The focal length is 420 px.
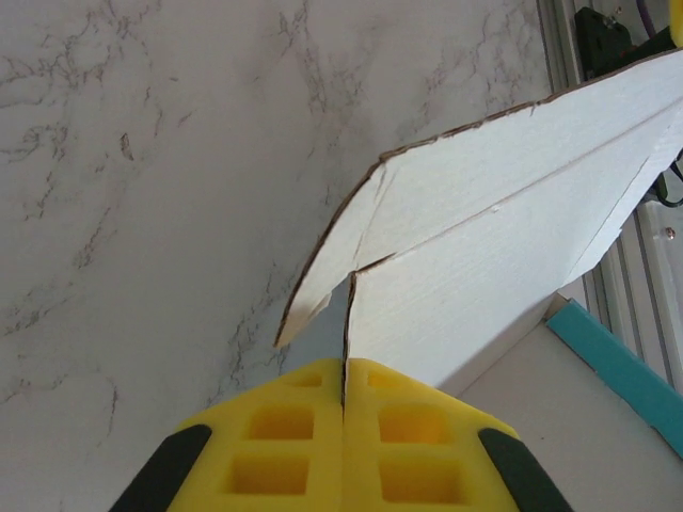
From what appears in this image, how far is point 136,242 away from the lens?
0.193 metres

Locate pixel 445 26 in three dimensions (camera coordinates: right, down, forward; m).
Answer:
(0.083, -0.180, 0.327)

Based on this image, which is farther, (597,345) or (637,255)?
(637,255)

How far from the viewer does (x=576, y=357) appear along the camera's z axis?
26.2 centimetres

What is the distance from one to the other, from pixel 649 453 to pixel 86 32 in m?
0.379

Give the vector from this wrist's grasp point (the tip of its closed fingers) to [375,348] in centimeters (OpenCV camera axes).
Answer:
(0.8, -0.5, 1.5)

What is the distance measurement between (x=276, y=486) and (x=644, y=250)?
15.73 inches

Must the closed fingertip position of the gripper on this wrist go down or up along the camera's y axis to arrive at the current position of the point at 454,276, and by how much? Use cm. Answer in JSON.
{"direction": "up", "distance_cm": 2.3}

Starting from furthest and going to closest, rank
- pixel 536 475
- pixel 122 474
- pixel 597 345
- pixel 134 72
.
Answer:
pixel 597 345
pixel 134 72
pixel 122 474
pixel 536 475

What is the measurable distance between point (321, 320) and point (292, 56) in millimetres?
165

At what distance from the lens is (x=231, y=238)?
0.692 feet

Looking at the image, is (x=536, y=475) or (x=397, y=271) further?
(x=397, y=271)

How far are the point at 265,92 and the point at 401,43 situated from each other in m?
0.121

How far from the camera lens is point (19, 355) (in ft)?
0.537

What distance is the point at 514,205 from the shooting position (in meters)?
0.116

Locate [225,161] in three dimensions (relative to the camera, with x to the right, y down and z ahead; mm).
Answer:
(-61, -49, 222)

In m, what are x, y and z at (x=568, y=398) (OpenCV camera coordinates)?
(0.135, 0.085, 0.244)

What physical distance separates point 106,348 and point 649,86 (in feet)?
0.725

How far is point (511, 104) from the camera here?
0.333m

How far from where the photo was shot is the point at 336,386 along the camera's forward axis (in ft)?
0.254

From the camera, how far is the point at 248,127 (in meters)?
0.232

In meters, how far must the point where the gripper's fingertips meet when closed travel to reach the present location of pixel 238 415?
0.033

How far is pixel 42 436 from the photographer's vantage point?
159 millimetres

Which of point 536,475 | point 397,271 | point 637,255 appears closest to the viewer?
point 536,475

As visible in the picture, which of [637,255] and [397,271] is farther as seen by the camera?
[637,255]

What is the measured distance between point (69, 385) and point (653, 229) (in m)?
0.439

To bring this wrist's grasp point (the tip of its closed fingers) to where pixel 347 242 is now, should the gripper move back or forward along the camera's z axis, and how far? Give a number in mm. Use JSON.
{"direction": "back", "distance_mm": 18}
